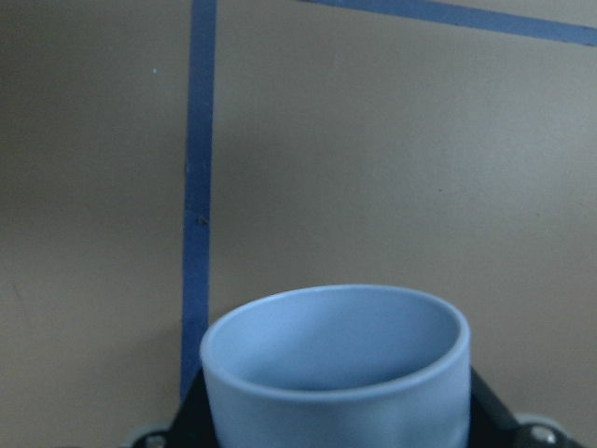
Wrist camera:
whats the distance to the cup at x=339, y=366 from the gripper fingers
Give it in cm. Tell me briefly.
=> About 1.2 centimetres straight-line.
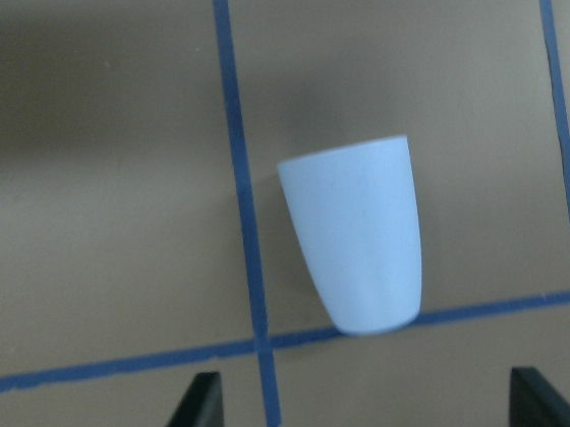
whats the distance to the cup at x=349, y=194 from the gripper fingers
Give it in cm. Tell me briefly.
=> About 11.1 centimetres straight-line.
